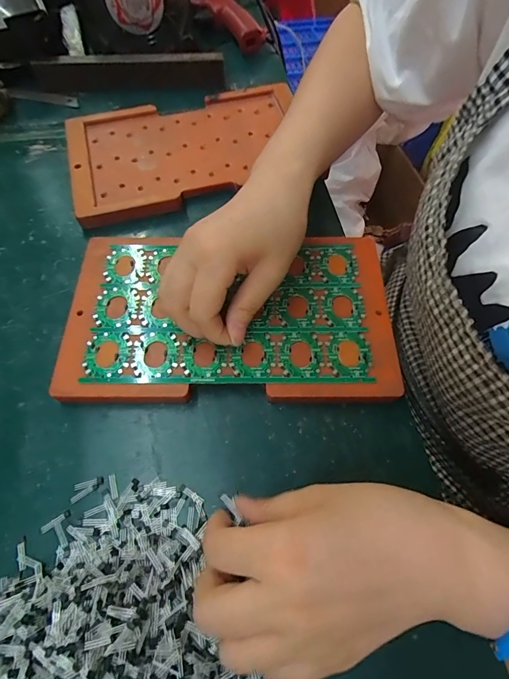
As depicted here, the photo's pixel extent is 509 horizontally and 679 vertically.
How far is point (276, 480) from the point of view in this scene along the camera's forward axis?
0.238 meters

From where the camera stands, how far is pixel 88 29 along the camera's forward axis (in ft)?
1.463

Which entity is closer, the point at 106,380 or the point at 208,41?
the point at 106,380

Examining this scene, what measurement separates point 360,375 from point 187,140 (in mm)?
293

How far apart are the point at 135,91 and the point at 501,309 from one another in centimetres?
44.1

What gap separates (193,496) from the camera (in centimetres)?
23.2

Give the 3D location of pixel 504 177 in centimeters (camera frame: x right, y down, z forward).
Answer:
(12.8, -8.3, 18.8)

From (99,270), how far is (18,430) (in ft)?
0.427

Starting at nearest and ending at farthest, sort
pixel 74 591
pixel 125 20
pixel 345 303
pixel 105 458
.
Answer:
pixel 74 591
pixel 105 458
pixel 345 303
pixel 125 20

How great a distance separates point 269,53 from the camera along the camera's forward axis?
18.37 inches

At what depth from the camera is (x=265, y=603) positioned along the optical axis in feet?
0.525

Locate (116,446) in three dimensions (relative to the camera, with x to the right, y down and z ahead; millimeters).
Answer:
(-92, 72, 246)

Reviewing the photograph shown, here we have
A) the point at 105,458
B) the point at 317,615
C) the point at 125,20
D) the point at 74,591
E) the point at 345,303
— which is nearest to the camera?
the point at 317,615

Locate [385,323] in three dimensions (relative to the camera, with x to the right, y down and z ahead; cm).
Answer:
(9.7, -1.2, 27.4)

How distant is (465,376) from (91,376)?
22.9 centimetres

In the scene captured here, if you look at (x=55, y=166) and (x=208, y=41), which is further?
(x=208, y=41)

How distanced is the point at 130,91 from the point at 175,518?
44.7cm

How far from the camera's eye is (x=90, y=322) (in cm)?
27.1

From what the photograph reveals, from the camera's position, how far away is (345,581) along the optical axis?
0.519 feet

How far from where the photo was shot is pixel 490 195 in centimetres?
19.3

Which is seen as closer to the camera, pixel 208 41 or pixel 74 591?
pixel 74 591

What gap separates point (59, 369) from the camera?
0.253 metres

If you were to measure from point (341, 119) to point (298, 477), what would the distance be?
0.851 ft
